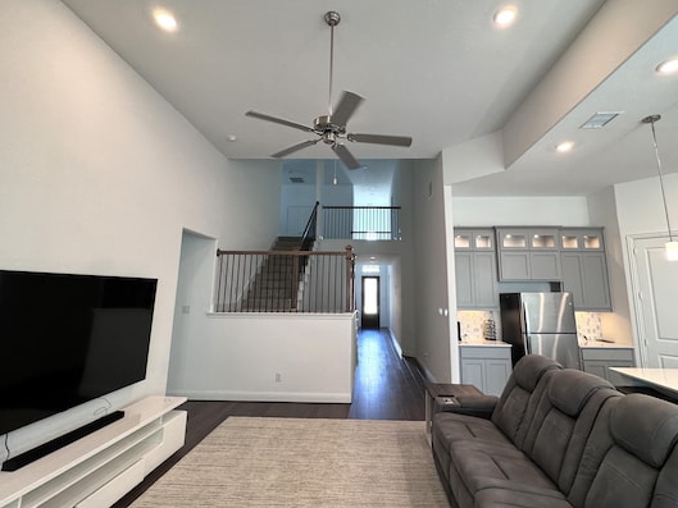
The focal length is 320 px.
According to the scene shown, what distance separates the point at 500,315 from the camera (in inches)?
195

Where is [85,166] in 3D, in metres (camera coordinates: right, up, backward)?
(-2.09, 0.74, -2.76)

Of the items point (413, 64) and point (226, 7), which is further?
point (413, 64)

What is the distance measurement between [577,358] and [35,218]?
6130 mm

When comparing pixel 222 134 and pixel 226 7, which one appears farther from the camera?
pixel 222 134

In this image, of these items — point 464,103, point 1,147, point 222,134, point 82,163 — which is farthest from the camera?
point 222,134

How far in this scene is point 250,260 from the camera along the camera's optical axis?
6771 mm

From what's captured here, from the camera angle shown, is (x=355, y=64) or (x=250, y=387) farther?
(x=250, y=387)

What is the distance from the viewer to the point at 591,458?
5.77 ft

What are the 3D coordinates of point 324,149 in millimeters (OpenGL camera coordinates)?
(-188, 1564, -4623)

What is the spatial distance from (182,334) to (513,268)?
5205 millimetres

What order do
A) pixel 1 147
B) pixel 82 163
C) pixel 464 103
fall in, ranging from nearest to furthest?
pixel 1 147 < pixel 82 163 < pixel 464 103

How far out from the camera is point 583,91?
2441mm

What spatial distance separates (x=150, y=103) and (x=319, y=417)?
4138mm

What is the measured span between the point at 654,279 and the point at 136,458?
645 cm

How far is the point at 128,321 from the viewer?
122 inches

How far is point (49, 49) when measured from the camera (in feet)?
7.84

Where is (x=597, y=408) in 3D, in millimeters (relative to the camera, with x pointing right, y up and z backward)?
(1564, -925, -1877)

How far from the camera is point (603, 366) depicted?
4.43 m

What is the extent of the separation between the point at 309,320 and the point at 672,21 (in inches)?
182

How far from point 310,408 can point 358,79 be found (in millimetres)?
4146

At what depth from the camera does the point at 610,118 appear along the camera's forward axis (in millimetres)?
2769

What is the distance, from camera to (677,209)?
13.6 feet
